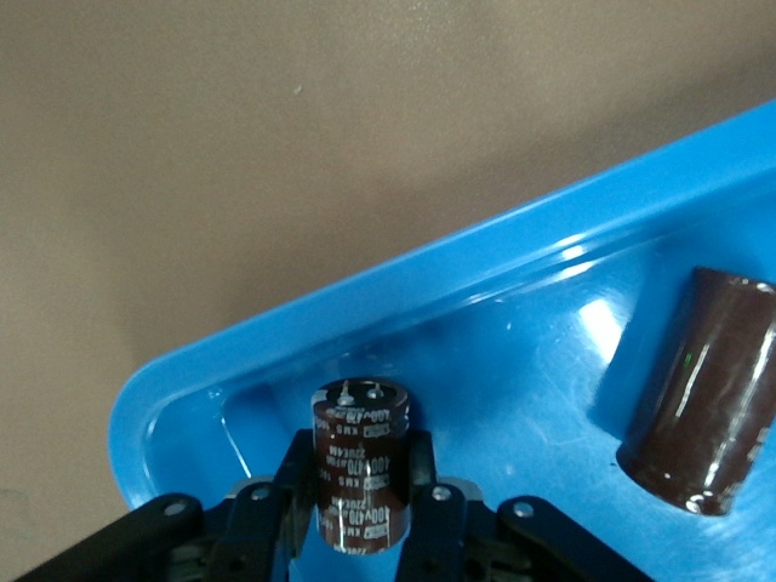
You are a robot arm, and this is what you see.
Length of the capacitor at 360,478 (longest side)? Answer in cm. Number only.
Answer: 5.1
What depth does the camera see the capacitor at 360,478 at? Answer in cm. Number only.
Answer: 13.4
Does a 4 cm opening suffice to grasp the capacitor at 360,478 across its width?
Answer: yes
